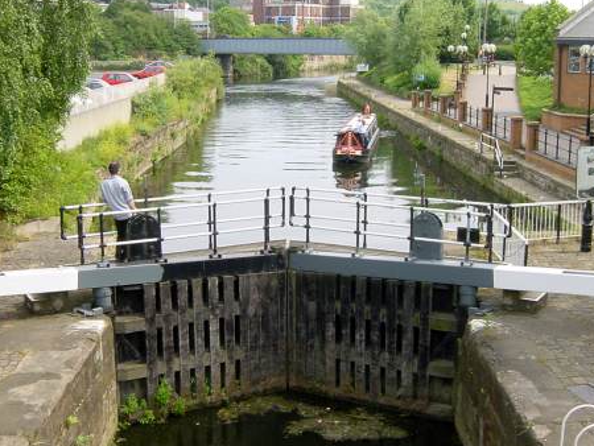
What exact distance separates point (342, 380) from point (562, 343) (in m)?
4.03

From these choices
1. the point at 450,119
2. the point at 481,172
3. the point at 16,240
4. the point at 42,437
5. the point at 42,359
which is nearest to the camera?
the point at 42,437

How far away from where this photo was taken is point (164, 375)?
572 inches

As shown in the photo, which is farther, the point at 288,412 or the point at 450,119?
the point at 450,119

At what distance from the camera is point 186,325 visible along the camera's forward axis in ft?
48.3

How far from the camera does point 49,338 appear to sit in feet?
41.5

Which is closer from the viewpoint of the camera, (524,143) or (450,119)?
(524,143)

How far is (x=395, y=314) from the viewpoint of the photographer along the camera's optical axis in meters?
14.7

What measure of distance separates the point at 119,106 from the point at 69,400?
31.3m

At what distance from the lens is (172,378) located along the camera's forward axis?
14565 millimetres

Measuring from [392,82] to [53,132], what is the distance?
53981mm

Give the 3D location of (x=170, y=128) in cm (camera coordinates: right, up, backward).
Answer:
(-631, 473, -4658)

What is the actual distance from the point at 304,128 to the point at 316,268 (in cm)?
4038

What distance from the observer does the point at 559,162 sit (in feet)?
93.7

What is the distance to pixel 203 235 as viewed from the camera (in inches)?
576

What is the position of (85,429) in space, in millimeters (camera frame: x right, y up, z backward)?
(-2694, -2629, -11854)

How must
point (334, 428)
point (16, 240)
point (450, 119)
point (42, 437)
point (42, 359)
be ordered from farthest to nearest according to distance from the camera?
1. point (450, 119)
2. point (16, 240)
3. point (334, 428)
4. point (42, 359)
5. point (42, 437)

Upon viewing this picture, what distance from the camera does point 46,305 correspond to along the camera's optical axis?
13.7 m

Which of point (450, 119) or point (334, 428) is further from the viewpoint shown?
point (450, 119)

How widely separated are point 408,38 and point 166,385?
58.6m

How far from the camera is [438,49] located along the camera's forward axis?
73.2 metres

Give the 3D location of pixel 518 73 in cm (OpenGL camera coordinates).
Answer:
(1524, 1033, -6321)

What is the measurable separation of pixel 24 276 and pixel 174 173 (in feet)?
84.7
